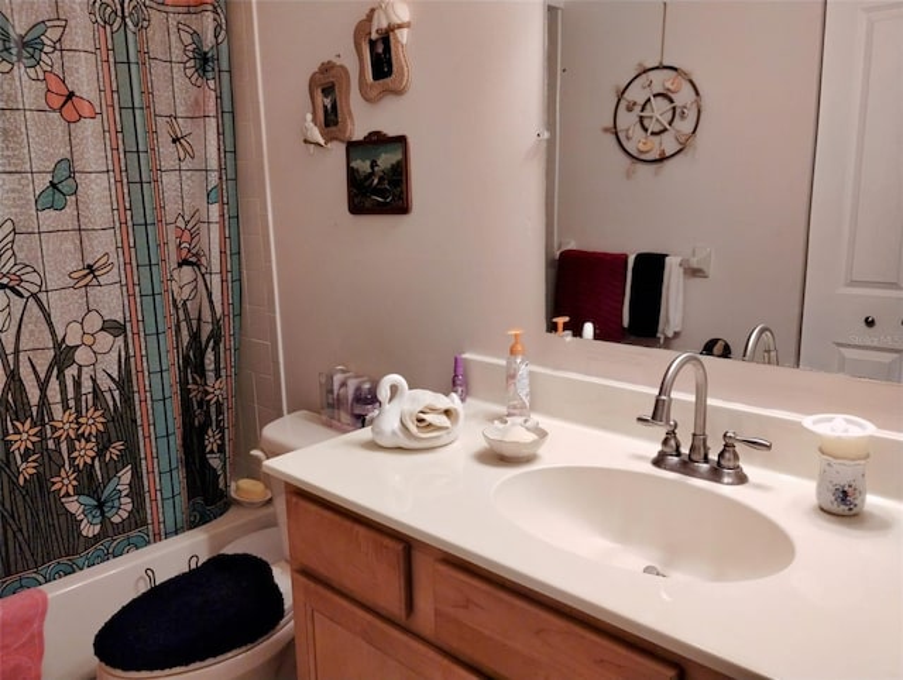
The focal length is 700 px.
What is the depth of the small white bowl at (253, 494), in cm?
223.8
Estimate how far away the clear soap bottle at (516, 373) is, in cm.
148.8
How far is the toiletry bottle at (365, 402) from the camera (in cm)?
188.7
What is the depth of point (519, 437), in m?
1.274
